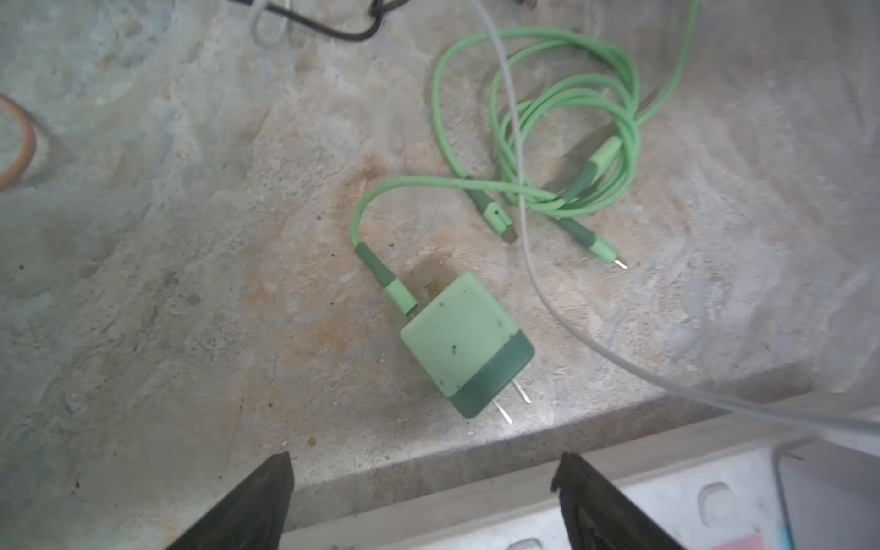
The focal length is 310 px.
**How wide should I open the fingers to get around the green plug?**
Just about 4.5 centimeters.

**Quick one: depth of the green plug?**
It's roughly 12.7 centimeters from the lens.

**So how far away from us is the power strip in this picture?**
Approximately 12.5 centimeters.

